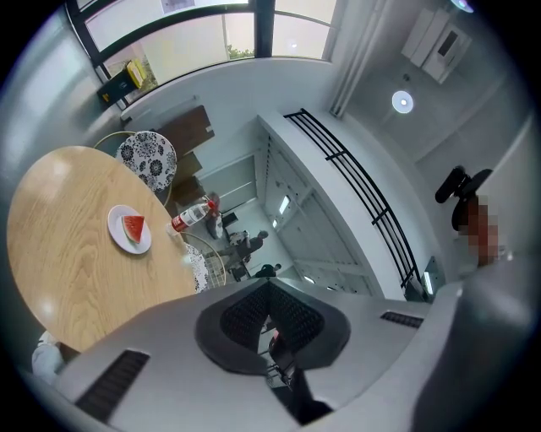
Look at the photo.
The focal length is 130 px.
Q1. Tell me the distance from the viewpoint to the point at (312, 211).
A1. 2.736 meters

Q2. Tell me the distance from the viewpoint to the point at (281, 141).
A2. 2.146 meters

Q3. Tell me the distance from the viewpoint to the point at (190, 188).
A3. 2.652 meters

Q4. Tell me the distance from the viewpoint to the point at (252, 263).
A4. 4.634 meters

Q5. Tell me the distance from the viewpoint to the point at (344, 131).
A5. 2.499 meters

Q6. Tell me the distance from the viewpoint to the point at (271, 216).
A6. 5.299 meters

